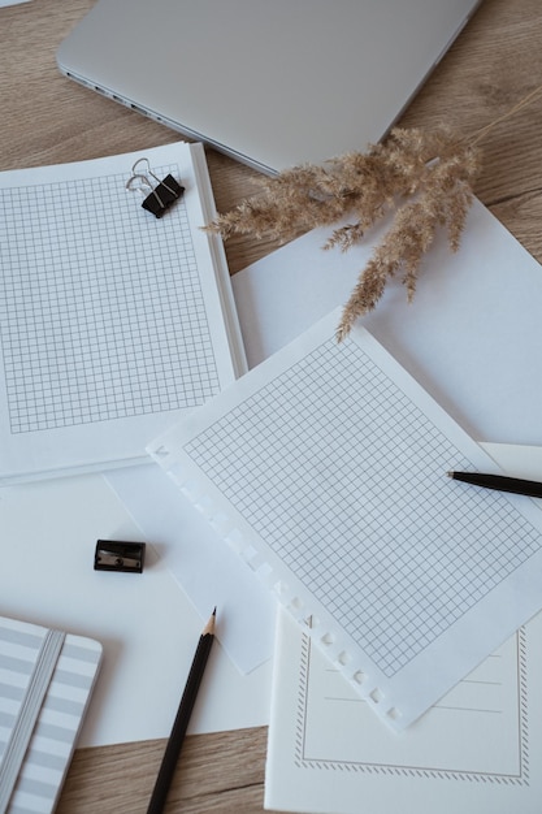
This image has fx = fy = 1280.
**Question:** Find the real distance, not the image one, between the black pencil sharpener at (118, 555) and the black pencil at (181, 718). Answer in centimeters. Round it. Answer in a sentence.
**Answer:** A straight line from the black pencil sharpener at (118, 555) to the black pencil at (181, 718) would be 9cm long.

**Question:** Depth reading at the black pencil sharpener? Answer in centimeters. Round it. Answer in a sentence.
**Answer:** The black pencil sharpener has a depth from the camera of 71cm.

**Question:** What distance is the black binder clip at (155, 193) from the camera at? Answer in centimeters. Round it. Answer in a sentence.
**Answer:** The distance between the lens and the black binder clip at (155, 193) is 77cm.

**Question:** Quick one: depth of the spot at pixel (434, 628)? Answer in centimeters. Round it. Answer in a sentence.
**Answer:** The distance between the lens and the spot at pixel (434, 628) is 69cm.

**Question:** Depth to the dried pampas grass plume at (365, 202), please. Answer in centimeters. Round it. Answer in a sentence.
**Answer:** Looking through the camera, the dried pampas grass plume at (365, 202) is about 76cm away.

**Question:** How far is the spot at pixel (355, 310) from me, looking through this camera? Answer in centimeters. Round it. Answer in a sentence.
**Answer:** The distance from the camera to the spot at pixel (355, 310) comes out to 74cm.

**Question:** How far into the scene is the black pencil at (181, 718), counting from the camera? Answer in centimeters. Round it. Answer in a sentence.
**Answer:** Relative to the camera, the black pencil at (181, 718) sits at a depth of 68cm.

